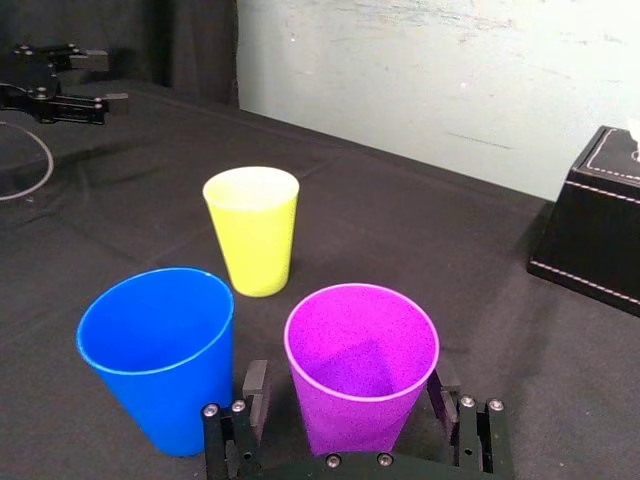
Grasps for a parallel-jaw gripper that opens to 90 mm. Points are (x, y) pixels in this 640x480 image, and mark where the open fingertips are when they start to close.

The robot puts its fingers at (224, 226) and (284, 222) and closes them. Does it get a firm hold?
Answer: No

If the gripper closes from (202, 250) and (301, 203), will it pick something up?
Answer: Yes

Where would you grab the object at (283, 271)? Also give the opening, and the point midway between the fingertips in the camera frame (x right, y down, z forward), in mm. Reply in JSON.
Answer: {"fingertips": [[194, 228], [313, 219]], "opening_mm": 85, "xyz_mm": [-50, -16, 285]}

